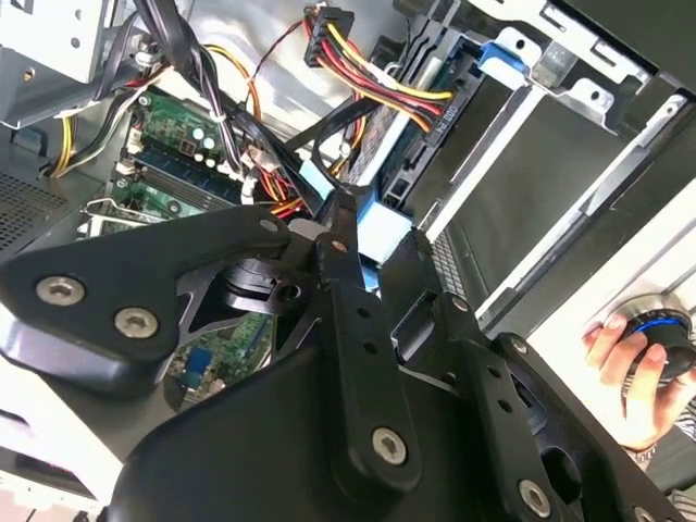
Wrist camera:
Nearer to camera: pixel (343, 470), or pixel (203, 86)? Pixel (343, 470)
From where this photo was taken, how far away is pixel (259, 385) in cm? 7.0 centimeters
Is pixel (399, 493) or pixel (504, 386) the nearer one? Pixel (399, 493)
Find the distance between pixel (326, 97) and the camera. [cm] 31.7 centimeters
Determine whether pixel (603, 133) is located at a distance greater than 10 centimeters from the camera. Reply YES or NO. YES
